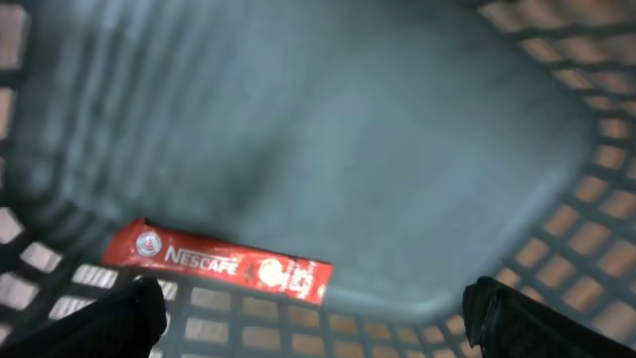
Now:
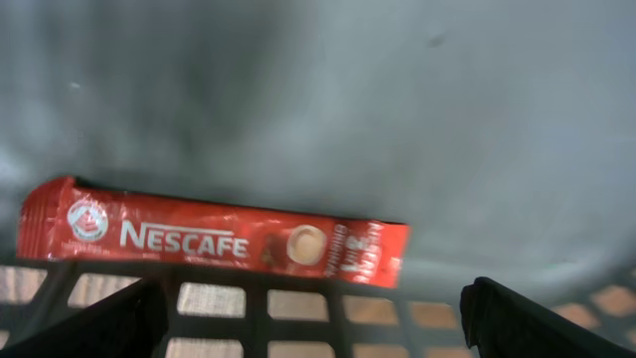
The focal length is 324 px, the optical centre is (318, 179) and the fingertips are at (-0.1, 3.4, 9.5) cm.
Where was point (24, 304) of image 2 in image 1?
[107, 289]
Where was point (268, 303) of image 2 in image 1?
[243, 305]
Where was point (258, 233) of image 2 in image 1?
[244, 260]
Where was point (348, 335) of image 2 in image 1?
[289, 330]
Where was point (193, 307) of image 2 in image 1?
[199, 302]
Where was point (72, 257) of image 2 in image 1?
[131, 264]
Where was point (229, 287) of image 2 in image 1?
[221, 293]
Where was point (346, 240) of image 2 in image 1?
[294, 270]
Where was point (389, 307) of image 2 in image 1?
[316, 316]
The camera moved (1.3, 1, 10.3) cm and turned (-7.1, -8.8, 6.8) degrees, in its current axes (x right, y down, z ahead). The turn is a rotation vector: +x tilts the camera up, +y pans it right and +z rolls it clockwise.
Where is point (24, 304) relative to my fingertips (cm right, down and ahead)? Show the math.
Same point in image 1: (107, 289)
Lens distortion: small
Corrected for the turn = (107, 289) rotated by (7.1, 8.8, -6.8) degrees = (188, 258)
Disparity in x = 188 - 24 = 164 px
Pixels from centre = 188 - 318 = -130 px
Depth = (focal length × move right - pixels from centre × move ahead) / disparity = (324 × 1.3 - (-130) × 10.3) / 164 = (421.2 - (-1339)) / 164 = 1760.2 / 164 = 10.7 cm
Right of the camera ≈ -9.9 cm
Down from the camera ≈ 4.2 cm
Offset = (right, down, depth) - fingertips = (-9.9, 4.2, 10.7) - (-0.1, 3.4, 9.5) = (-9.8, 0.8, 1.2) cm
Between the fingers? no
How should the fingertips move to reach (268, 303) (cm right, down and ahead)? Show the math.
Same point in image 1: (243, 305)
Lens distortion: small
Corrected for the turn = (243, 305) rotated by (7.1, 8.8, -6.8) degrees = (308, 263)
Disparity in x = 308 - 268 = 40 px
Pixels from centre = 308 - 318 = -10 px
Depth = (focal length × move right - pixels from centre × move ahead) / disparity = (324 × 1.3 - (-10) × 10.3) / 40 = (421.2 - (-103)) / 40 = 524.2 / 40 = 13.1 cm
Right of the camera = (x - centre x) × depth / focal length = (268 - 318) × 13.1 / 324 = -2.0 cm
Down from the camera = (y - centre y) × depth / focal length = (303 - 179) × 13.1 / 324 = 5.0 cm
Offset = (right, down, depth) - fingertips = (-2.0, 5.0, 13.1) - (-0.1, 3.4, 9.5) = (-1.9, 1.6, 3.6) cm
Between the fingers? no
